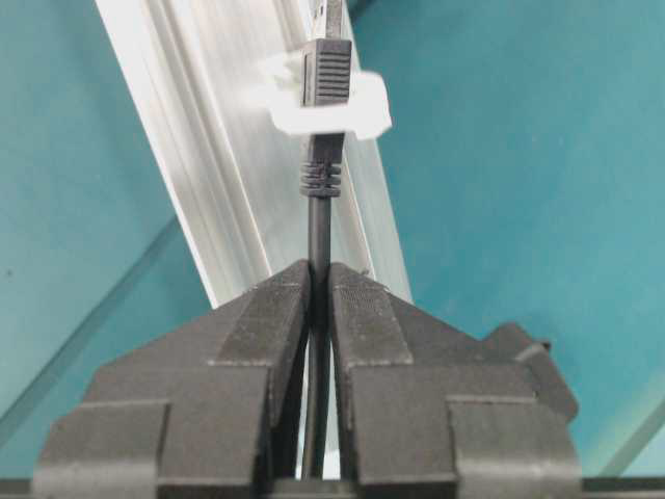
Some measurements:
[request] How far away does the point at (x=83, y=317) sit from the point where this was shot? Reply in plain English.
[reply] From the lens, the point at (x=83, y=317) is about 21.7 cm away.
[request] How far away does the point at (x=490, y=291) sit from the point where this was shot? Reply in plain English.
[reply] From the lens, the point at (x=490, y=291) is about 26.3 cm away.
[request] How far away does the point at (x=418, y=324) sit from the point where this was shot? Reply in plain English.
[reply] From the lens, the point at (x=418, y=324) is about 10.3 cm away.
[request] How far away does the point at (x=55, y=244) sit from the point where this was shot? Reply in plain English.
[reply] From the lens, the point at (x=55, y=244) is about 20.7 cm away.
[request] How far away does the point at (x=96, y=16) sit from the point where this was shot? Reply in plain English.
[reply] From the lens, the point at (x=96, y=16) is about 18.8 cm away.
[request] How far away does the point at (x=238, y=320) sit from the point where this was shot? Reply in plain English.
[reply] From the lens, the point at (x=238, y=320) is about 10.6 cm away.
